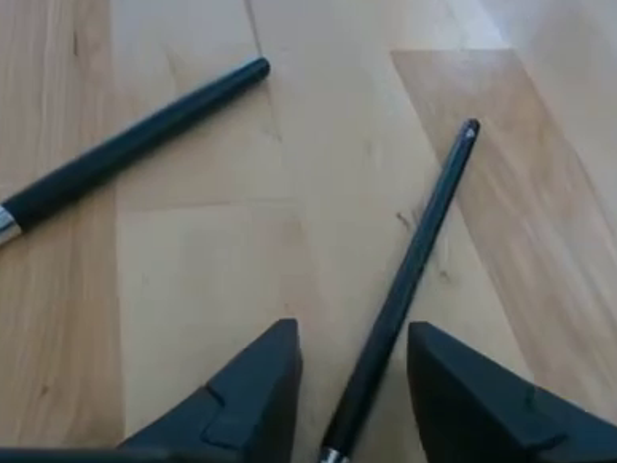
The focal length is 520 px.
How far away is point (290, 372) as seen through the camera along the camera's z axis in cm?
8.7

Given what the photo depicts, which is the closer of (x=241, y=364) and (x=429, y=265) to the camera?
(x=241, y=364)

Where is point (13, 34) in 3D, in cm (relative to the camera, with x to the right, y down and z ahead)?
(-8.1, -5.4, 14.4)

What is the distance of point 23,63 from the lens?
139mm

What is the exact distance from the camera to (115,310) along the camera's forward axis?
0.106 meters

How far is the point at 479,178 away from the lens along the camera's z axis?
13.5 centimetres

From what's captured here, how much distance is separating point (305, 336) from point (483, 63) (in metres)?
0.106

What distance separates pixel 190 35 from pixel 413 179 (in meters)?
0.078

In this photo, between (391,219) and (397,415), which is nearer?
(397,415)

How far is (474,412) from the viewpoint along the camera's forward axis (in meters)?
0.071

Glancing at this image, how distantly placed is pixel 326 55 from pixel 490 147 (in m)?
0.054

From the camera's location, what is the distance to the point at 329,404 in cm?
10.0

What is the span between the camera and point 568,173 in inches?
5.52

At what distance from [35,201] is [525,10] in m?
0.164

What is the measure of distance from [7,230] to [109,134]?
0.114 ft

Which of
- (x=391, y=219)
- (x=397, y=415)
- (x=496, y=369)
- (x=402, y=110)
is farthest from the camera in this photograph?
(x=402, y=110)

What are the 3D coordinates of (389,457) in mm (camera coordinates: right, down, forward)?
(16, 43, 97)

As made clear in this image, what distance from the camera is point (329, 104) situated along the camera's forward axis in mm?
143

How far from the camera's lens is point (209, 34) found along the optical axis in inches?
6.06

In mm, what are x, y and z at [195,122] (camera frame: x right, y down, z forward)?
(-29, -28, 135)

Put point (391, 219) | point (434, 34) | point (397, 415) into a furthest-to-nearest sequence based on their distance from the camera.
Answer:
point (434, 34), point (391, 219), point (397, 415)

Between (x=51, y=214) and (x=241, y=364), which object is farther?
(x=51, y=214)

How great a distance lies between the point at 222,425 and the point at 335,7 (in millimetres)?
142
